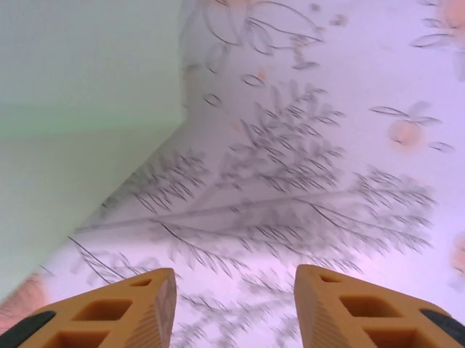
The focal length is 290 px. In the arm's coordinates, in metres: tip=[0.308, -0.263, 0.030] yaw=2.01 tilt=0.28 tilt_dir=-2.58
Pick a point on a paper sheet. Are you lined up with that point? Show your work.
Paper sheet: at (315, 154)
Where the gripper would land: (237, 251)
Gap right in the picture ≈ 0.030 m
Gap up in the picture ≈ 0.039 m
Picture right, in the arm's axes = (cos(yaw), sin(yaw)) = (cos(2.01), sin(2.01)) = (-0.425, 0.905)
Picture up, in the arm's axes = (-sin(yaw), cos(yaw)) = (-0.905, -0.425)
Move = gap right · picture right + gap up · picture up = 0.030 · (-0.425, 0.905) + 0.039 · (-0.905, -0.425) = (-0.048, 0.011) m
New position = tip + move = (0.308, -0.263) + (-0.048, 0.011) = (0.260, -0.252) m
Distance to move = √((-0.048)² + 0.011²) = 0.049 m
Lined up (within 0.02 m)? 0.049 ≥ 0.02, so no
